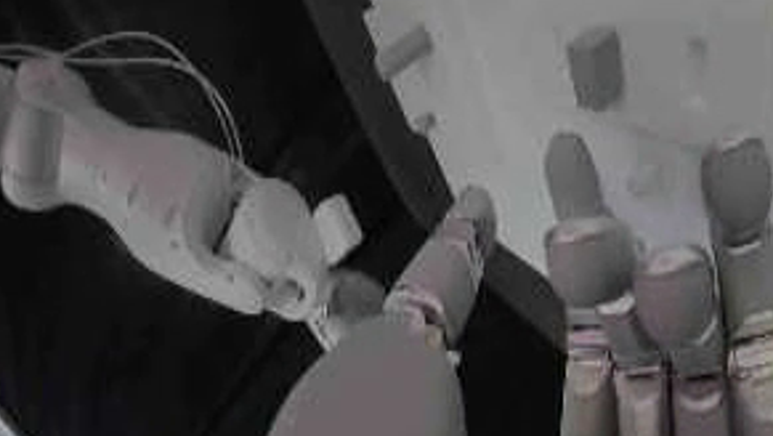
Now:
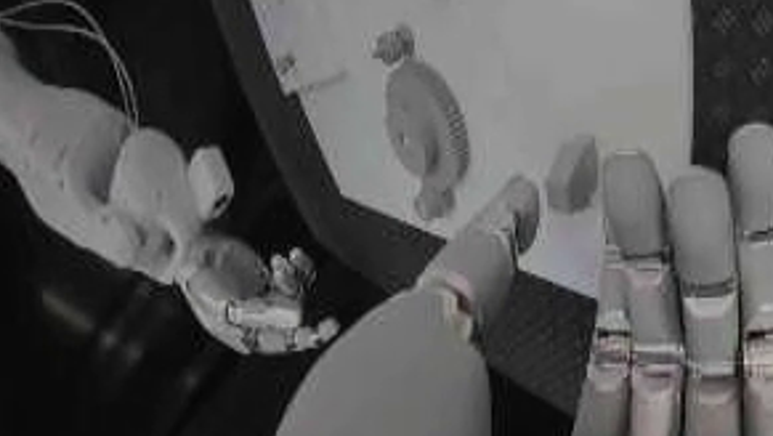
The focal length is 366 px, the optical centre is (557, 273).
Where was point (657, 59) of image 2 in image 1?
out of view
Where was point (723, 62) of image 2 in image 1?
out of view
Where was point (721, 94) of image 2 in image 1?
out of view
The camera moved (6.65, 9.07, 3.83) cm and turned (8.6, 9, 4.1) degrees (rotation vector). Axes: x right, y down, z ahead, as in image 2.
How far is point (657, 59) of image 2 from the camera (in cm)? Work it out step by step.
Same point in image 1: out of view, so can't triangulate
Estimated depth ~ 11.2 cm
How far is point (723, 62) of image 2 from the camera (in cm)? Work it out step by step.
Same point in image 1: out of view, so can't triangulate
Estimated depth ~ 10.3 cm
